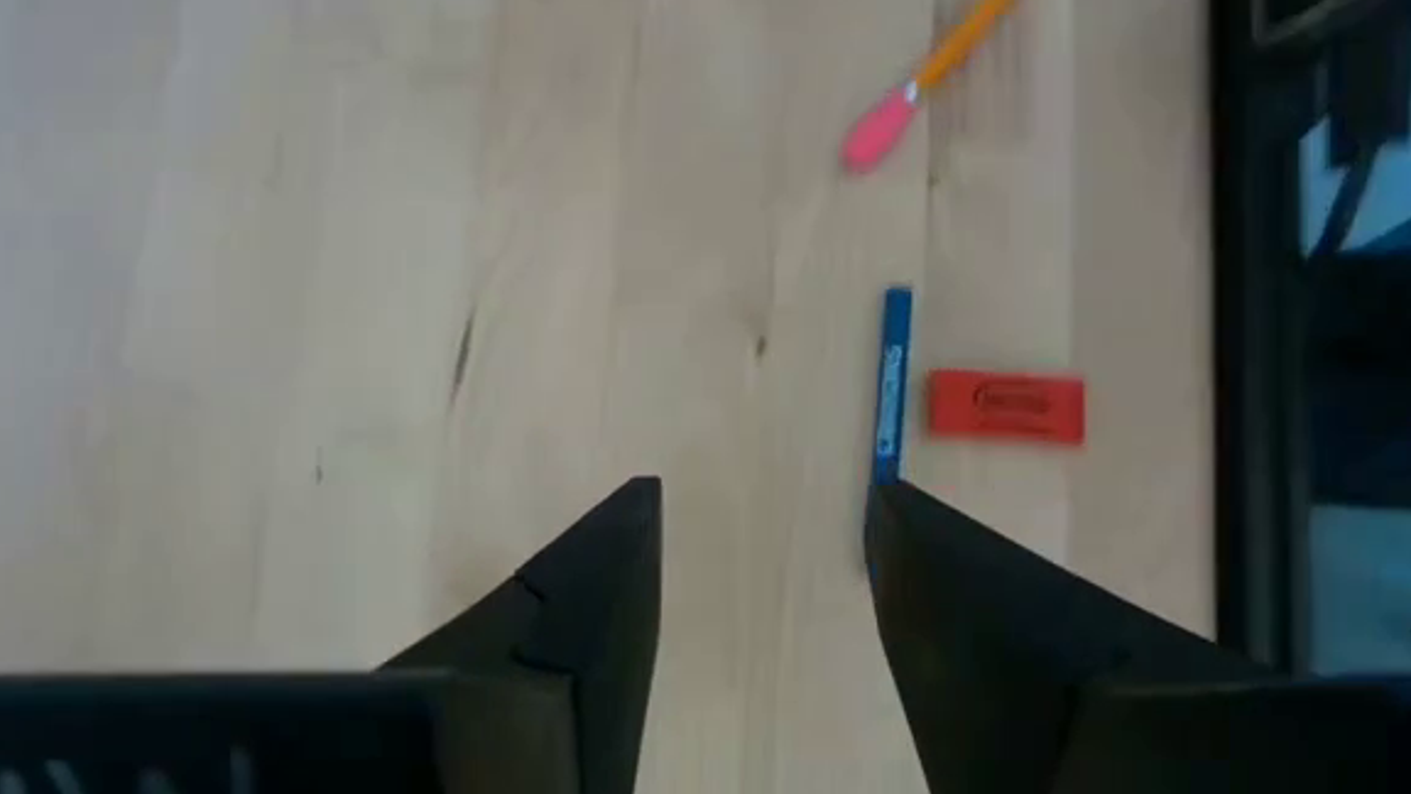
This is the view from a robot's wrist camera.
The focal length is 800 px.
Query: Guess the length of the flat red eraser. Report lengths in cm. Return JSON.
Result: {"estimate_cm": 5.0}
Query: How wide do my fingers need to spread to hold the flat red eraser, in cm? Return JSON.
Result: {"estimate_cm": 2.1}
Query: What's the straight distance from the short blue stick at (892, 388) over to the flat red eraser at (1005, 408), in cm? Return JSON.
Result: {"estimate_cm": 3.4}
